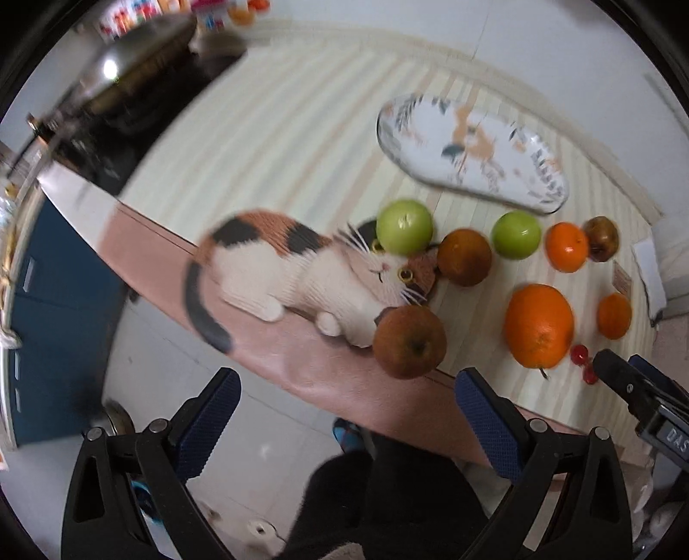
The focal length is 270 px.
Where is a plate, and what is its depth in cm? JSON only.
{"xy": [451, 144], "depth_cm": 26.9}
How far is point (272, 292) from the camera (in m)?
0.249
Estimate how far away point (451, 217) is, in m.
0.258
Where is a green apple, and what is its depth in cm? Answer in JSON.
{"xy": [405, 222], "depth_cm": 20.6}
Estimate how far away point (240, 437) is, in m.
0.934
